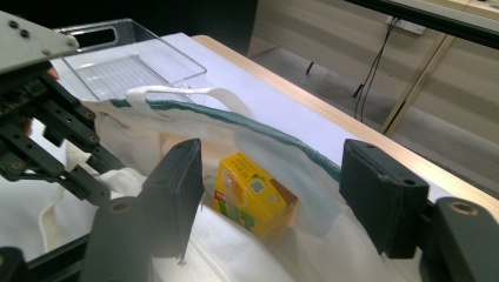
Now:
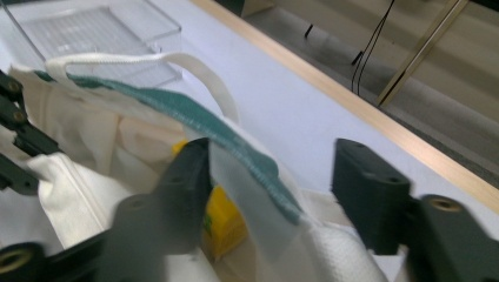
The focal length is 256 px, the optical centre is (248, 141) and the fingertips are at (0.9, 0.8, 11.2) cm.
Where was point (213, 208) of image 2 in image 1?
[259, 209]
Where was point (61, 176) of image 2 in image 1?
[132, 186]
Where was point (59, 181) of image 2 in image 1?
[130, 190]
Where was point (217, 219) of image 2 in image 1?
[262, 219]
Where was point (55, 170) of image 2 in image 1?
[126, 182]
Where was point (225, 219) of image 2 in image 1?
[270, 217]
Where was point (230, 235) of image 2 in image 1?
[270, 234]
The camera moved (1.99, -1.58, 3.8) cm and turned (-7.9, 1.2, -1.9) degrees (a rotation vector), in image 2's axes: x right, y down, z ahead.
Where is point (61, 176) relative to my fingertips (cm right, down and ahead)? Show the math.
In image 1: (132, 186)
Lens distortion: small
Corrected for the turn = (132, 186) rotated by (7.9, -1.2, 1.9) degrees = (126, 147)
Shift in x = 126 − 61 = 65 px
Pixels from centre = 126 − 248 = -122 px
Depth = (focal length × move right − pixels from centre × move ahead) / shift = (256 × 1.99 − (-122) × 3.8) / 65 = (509.44 − (-463.6)) / 65 = 973.04 / 65 = 15.0 cm
Right of the camera = (x − centre x) × depth / focal length = (61 − 248) × 15.0 / 256 = -11.0 cm
Down from the camera = (y − centre y) × depth / focal length = (176 − 141) × 15.0 / 256 = 2.1 cm
From the fingertips = (right, down, depth) − fingertips = (-11.0, 2.1, 15.0) − (0.9, 0.8, 11.2) = (-11.9, 1.3, 3.8) cm
Would the fingertips close on that exact spot? no
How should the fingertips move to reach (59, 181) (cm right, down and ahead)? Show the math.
In image 1: (130, 190)
Lens distortion: small
Corrected for the turn = (130, 190) rotated by (7.9, -1.2, 1.9) degrees = (124, 150)
Shift in x = 124 − 59 = 65 px
Pixels from centre = 124 − 248 = -124 px
Depth = (focal length × move right − pixels from centre × move ahead) / shift = (256 × 1.99 − (-124) × 3.8) / 65 = (509.44 − (-471.2)) / 65 = 980.64 / 65 = 15.1 cm
Right of the camera ≈ -11.3 cm
Down from the camera ≈ 2.4 cm
From the fingertips = (right, down, depth) − fingertips = (-11.3, 2.4, 15.1) − (0.9, 0.8, 11.2) = (-12.2, 1.6, 3.9) cm
Would the fingertips close on that exact spot? no
